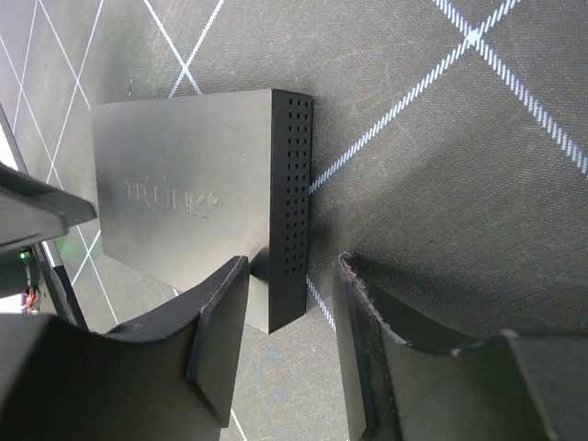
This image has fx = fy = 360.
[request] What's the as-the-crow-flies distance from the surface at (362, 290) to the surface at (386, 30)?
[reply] 0.089 m
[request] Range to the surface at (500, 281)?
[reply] 0.114 m
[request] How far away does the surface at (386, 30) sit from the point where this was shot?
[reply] 0.124 m
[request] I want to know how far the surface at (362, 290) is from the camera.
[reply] 0.103 m
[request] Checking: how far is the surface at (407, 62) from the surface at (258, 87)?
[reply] 0.071 m
